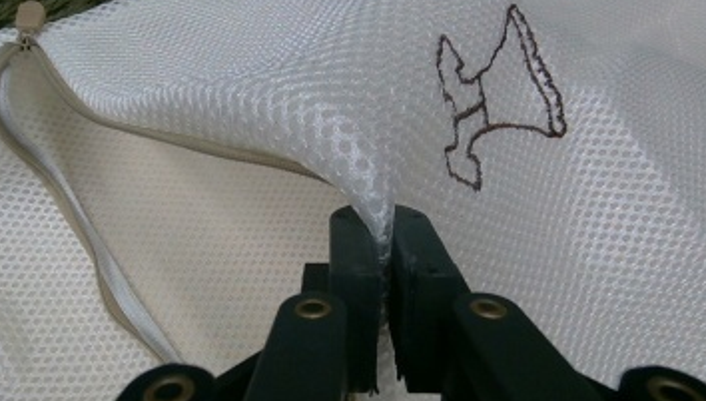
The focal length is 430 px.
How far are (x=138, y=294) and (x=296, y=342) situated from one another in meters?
0.15

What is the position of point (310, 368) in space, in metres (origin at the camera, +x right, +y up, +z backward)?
(-0.006, -0.023, -0.059)

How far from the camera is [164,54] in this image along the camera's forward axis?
0.22 meters

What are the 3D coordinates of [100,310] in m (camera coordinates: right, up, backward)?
(-0.109, -0.047, -0.180)

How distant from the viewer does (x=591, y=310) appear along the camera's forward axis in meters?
0.20

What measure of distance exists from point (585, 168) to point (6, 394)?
0.896ft

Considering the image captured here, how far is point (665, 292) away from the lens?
0.21 m

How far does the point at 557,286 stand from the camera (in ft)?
0.66

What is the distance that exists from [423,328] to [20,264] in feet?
0.63

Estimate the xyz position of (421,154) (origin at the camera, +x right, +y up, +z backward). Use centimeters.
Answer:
(2.6, 1.7, -16.8)

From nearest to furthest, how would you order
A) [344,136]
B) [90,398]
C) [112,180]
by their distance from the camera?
1. [344,136]
2. [90,398]
3. [112,180]

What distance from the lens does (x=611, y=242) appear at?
21.1cm

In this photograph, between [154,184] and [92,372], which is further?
[154,184]

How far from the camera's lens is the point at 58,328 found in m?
0.17

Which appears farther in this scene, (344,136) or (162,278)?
(162,278)

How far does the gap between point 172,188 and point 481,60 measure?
15.7 centimetres

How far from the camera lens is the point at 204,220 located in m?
0.20

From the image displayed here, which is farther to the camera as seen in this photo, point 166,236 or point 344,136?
point 166,236

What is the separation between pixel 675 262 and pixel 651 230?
0.02 metres

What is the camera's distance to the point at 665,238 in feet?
0.69

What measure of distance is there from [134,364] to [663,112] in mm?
288

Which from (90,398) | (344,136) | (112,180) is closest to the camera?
(344,136)

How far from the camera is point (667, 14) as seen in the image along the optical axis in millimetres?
282
